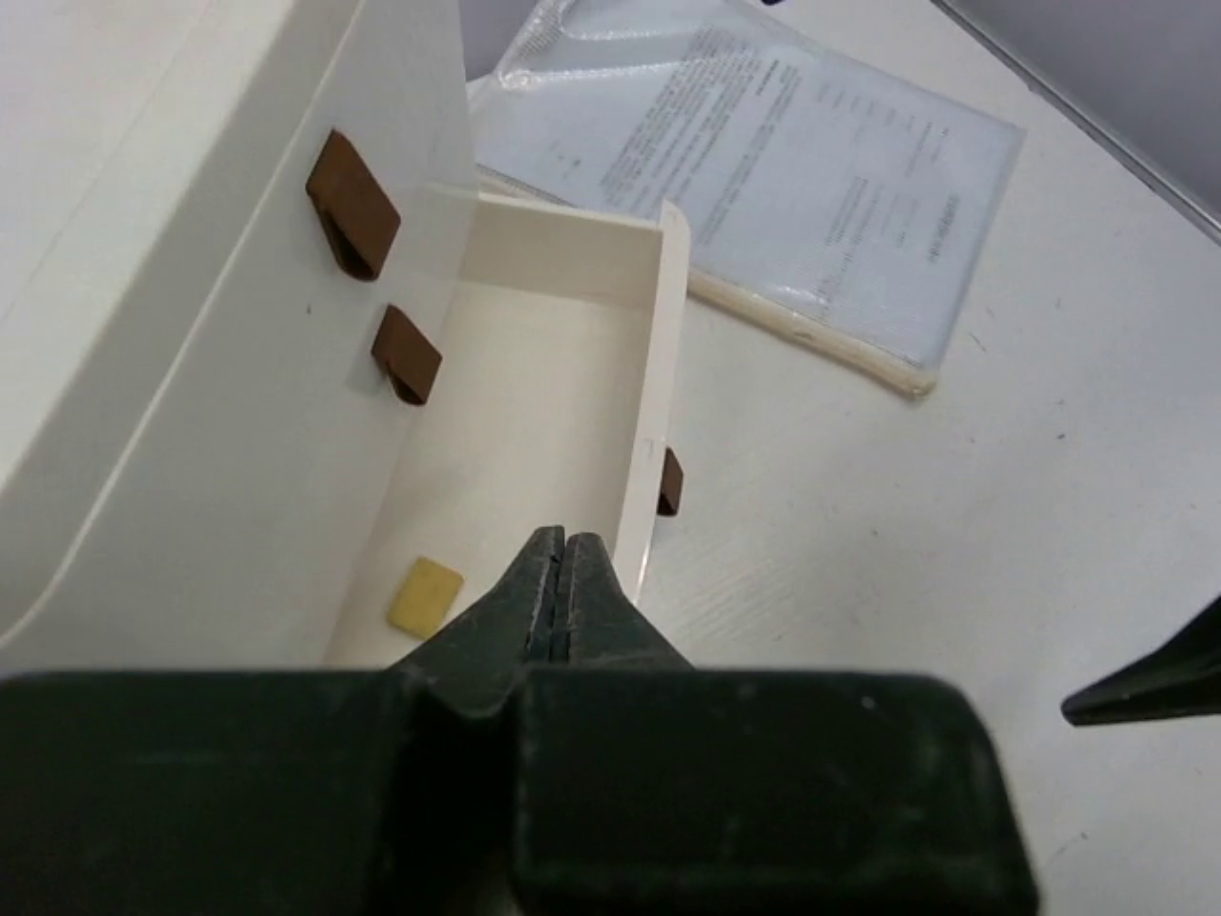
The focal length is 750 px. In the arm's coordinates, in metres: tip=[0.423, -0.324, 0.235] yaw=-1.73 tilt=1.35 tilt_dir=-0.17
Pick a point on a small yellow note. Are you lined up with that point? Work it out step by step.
Small yellow note: at (422, 592)
Going straight down, the gripper lands at: (554, 711)
Offset right in the image: about -0.060 m
Offset up in the image: about 0.048 m
Image right, in the arm's axes = (cos(yaw), sin(yaw)) = (cos(-1.73), sin(-1.73)) = (-0.159, -0.987)
Image up, in the arm's axes = (-sin(yaw), cos(yaw)) = (0.987, -0.159)
Move = offset right * image right + offset up * image up = -0.060 * (-0.159, -0.987) + 0.048 * (0.987, -0.159) = (0.057, 0.052) m
New position = tip + move = (0.423, -0.324) + (0.057, 0.052) = (0.480, -0.272) m
Length of the move = sqrt(0.057^2 + 0.052^2) = 0.077 m
Lined up (within 0.02 m)? 0.077 >= 0.02, so no
